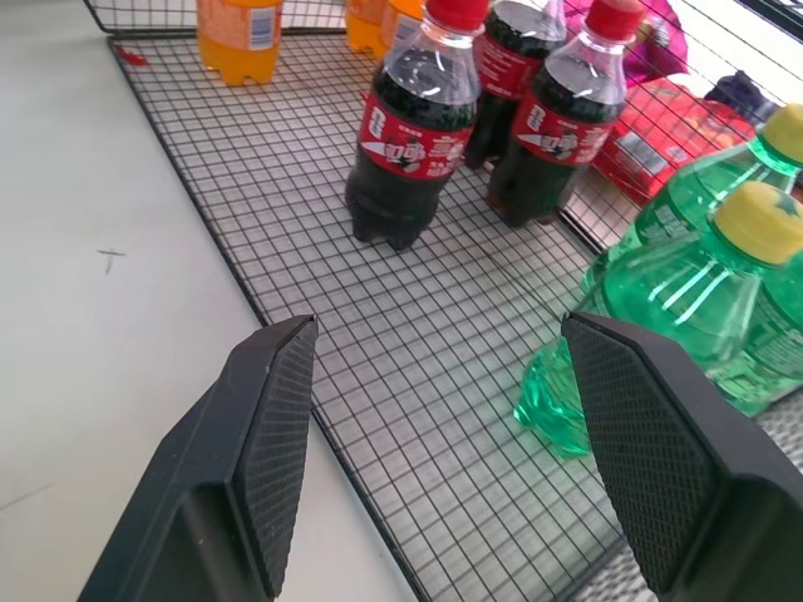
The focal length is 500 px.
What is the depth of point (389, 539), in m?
0.224
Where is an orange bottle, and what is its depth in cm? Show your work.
Position in the image: (239, 30)
Edges: (198, 42), (279, 42)
Size in the image = 279 - 198 = 81 px
True size ≈ 6.0 cm
Depth = focal length · true size / size in the image = 500 · 6.0 / 81 = 37.0 cm
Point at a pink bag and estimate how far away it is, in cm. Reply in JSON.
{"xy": [656, 57], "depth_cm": 43.7}
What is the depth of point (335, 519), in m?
0.223
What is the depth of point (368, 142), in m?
0.279
